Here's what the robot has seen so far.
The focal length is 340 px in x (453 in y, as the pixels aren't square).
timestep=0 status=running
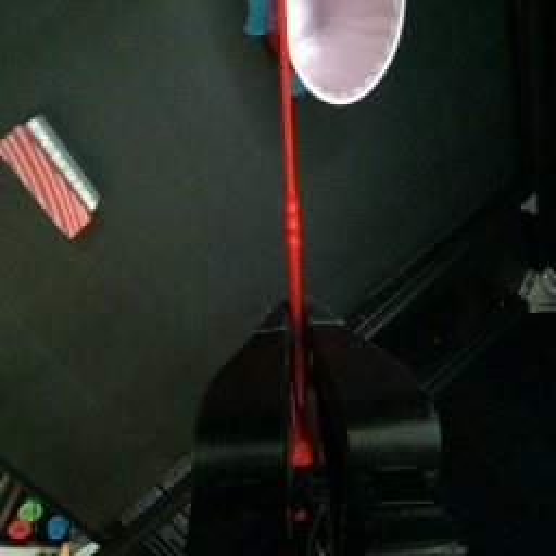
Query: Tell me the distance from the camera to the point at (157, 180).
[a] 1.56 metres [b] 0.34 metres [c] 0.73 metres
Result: b
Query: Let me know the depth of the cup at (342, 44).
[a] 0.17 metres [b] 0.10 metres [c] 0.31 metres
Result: c
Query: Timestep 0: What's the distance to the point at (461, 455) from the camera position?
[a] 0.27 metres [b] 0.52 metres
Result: b
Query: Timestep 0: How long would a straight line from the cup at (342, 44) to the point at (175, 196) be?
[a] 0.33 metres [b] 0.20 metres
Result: b
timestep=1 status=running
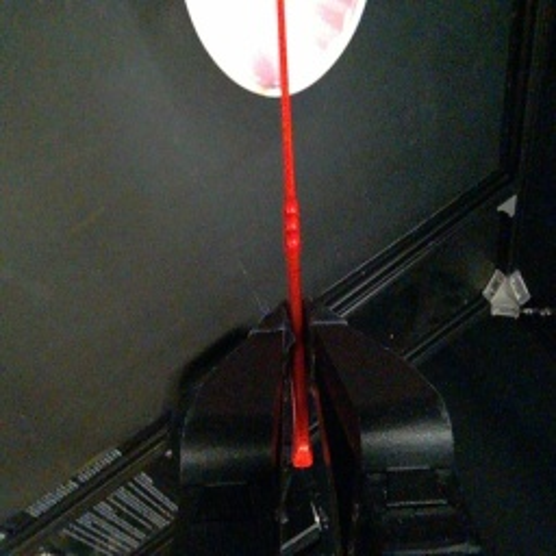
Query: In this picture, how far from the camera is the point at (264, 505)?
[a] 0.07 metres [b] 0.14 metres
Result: a
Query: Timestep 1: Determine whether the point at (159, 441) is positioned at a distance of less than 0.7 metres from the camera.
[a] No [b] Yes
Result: b
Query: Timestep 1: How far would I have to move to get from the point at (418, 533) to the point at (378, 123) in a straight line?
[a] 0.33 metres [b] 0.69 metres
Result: a
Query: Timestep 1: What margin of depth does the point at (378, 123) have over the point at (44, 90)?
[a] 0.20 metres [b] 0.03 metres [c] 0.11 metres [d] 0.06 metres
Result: c
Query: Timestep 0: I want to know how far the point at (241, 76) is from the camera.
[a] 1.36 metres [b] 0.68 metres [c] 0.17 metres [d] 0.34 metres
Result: d
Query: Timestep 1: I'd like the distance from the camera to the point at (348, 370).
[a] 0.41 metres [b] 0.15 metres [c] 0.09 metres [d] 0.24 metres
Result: c
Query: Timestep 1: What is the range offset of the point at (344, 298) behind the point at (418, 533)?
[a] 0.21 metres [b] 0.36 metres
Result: b
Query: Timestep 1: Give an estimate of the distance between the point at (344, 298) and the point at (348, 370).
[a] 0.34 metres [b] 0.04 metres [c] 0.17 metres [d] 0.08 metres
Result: a
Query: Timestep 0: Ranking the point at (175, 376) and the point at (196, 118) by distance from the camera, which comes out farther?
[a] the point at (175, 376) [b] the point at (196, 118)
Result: a
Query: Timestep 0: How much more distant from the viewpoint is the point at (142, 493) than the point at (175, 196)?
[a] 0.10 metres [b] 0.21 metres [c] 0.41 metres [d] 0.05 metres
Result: a
